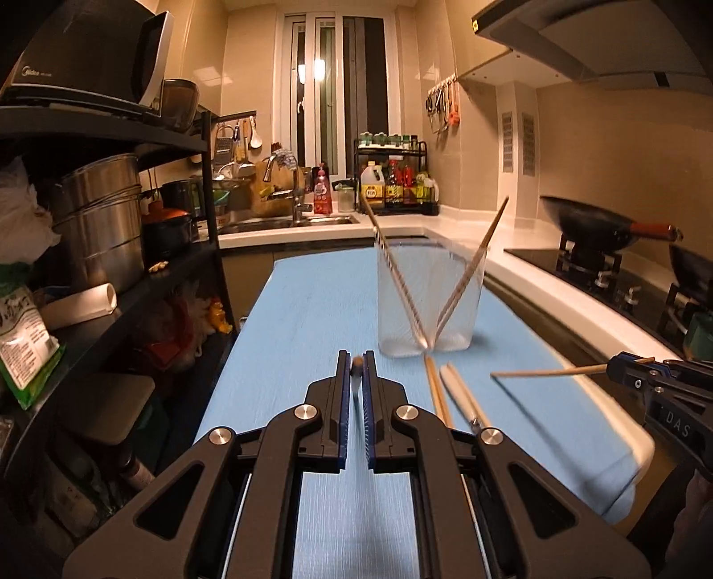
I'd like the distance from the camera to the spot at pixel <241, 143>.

~1.289 meters

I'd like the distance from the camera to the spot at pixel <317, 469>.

~0.066 meters

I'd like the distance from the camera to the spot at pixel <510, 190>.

~1.051 meters

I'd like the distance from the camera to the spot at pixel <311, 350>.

~0.393 meters

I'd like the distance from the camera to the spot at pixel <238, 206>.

~1.398 meters

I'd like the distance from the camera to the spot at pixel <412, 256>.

~0.328 meters

